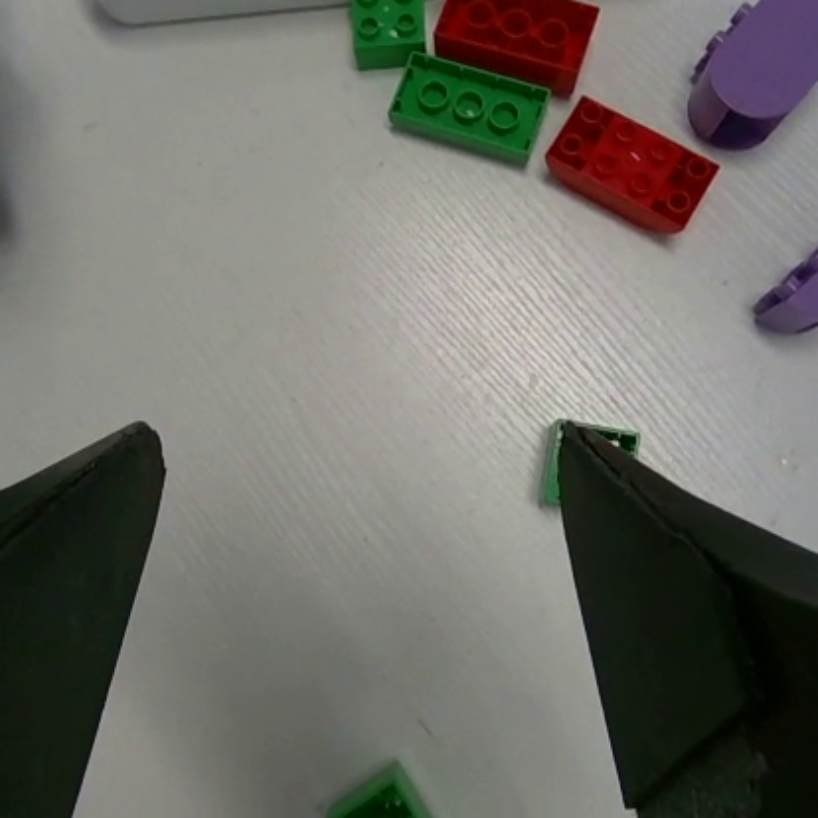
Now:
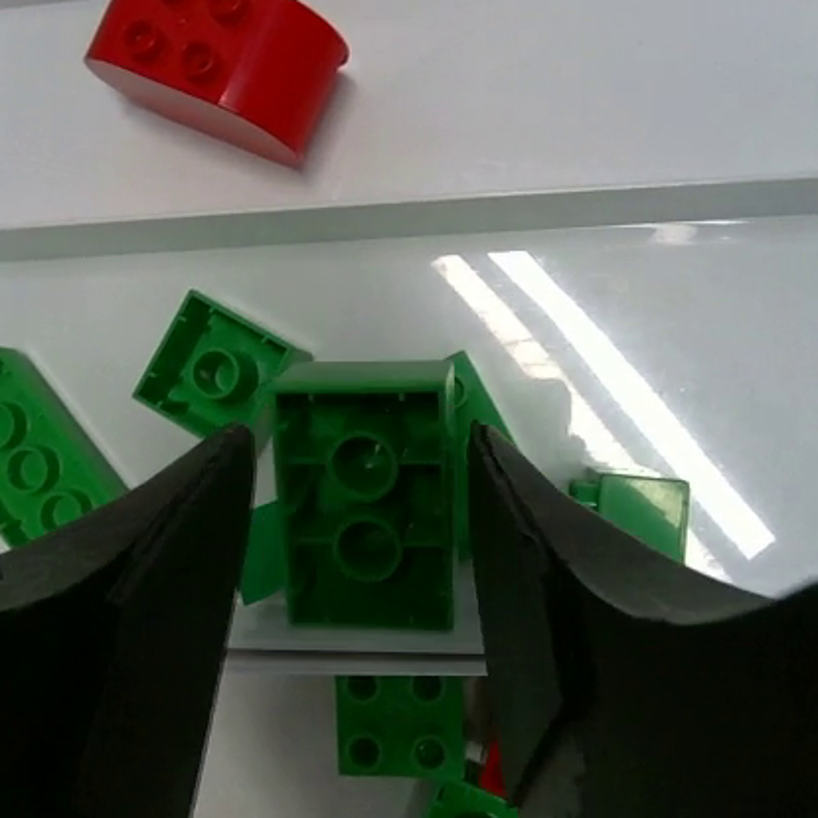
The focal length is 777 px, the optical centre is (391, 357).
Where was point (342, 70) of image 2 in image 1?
out of view
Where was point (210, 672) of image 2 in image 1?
on the gripper
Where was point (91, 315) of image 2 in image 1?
out of view
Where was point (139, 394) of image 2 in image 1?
out of view
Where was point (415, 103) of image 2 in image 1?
out of view
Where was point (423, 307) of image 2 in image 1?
out of view
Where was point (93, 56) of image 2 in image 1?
out of view
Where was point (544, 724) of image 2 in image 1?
on the gripper
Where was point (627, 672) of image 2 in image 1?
on the gripper
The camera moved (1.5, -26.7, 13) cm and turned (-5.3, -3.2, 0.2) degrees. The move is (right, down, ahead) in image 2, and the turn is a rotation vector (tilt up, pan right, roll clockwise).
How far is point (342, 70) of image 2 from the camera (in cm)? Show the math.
In image 1: out of view, so can't triangulate
Depth by eye ≈ 21.9 cm
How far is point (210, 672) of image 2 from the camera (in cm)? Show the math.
In image 1: it moves with the camera, so can't triangulate
Depth by eye ≈ 11.5 cm
